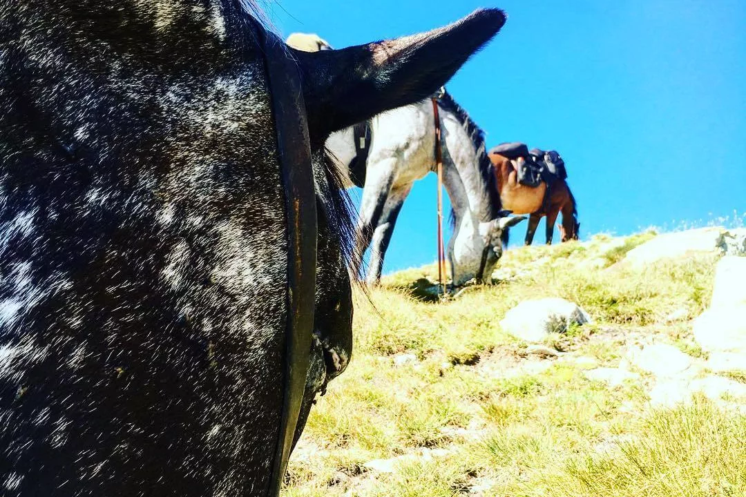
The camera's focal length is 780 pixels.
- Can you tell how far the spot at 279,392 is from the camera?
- Approx. 1.774 m.
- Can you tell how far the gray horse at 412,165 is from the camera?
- Approx. 4.850 m.
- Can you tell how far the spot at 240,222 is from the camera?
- Approx. 1.763 m.
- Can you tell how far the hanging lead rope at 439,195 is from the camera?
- Approx. 4.873 m.
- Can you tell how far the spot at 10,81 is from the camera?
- Approx. 1.732 m.
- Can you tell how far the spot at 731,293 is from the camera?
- Approx. 3.236 m.
